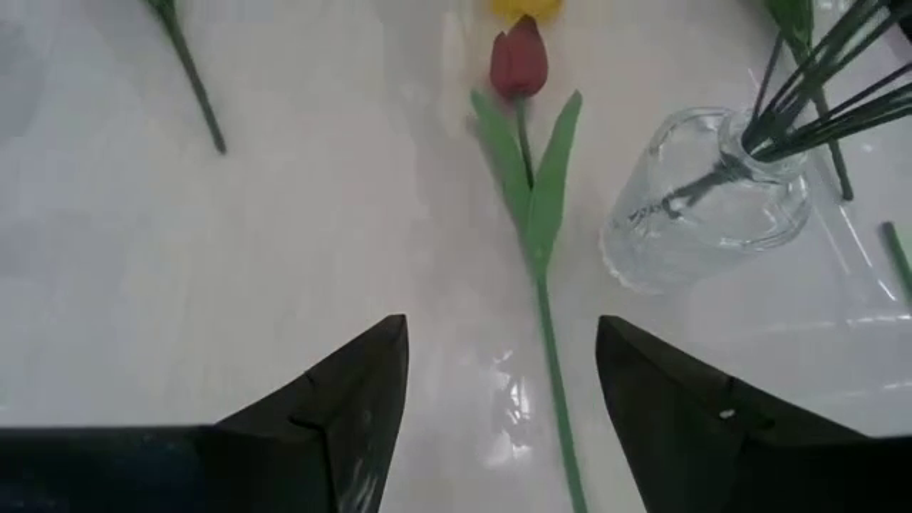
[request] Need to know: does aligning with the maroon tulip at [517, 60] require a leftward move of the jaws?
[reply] No.
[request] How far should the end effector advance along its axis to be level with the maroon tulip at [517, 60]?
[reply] 0.198 m.
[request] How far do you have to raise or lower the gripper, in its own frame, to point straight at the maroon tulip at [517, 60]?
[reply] 0.070 m up.
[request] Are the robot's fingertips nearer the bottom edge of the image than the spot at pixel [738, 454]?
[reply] No.
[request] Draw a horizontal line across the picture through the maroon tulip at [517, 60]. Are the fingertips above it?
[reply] No.
